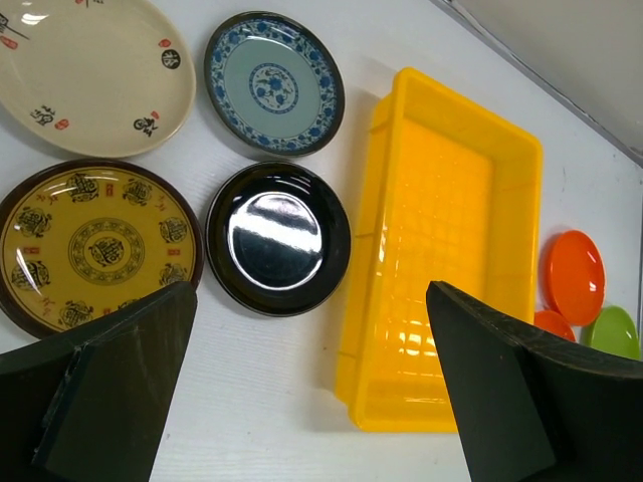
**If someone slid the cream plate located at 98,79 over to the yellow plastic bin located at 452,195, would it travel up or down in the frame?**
down

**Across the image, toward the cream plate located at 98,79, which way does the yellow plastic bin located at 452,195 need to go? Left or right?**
left

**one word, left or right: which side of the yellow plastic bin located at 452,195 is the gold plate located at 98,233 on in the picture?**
left

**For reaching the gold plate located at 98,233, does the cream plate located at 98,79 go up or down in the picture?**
down

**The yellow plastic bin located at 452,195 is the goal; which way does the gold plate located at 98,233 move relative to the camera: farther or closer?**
farther

